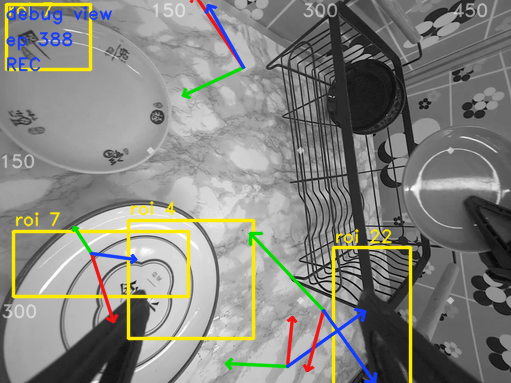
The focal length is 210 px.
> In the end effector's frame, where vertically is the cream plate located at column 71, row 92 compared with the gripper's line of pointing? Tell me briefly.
Go 6.3 cm up.
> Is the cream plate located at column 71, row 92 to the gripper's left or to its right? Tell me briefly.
Easy: left.
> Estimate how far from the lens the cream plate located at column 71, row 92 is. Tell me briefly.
22.7 cm, roughly.
